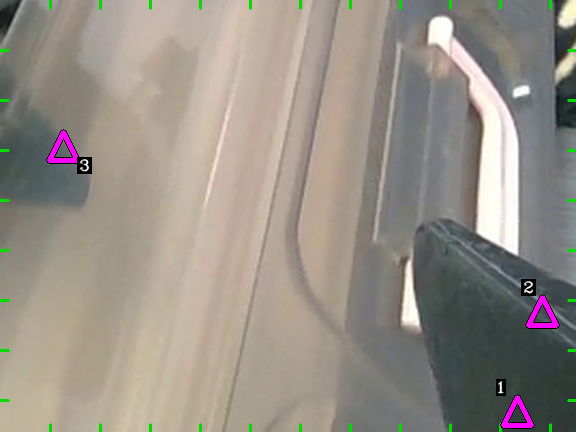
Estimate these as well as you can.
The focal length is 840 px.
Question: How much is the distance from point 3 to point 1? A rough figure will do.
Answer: 20 centimeters

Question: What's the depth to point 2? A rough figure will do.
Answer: 10 centimeters

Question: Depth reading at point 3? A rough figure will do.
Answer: 28 centimeters

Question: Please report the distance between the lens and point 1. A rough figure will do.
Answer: 11 centimeters

